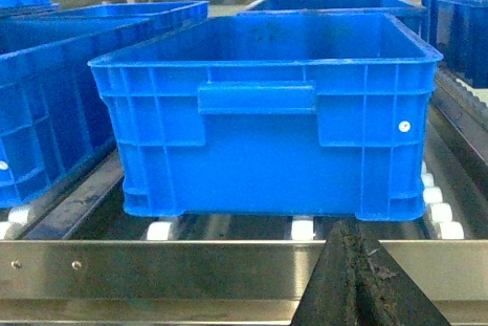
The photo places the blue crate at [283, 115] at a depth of 14.8 inches.
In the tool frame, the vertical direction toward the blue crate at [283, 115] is down.
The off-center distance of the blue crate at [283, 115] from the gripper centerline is 1.2 inches to the left.
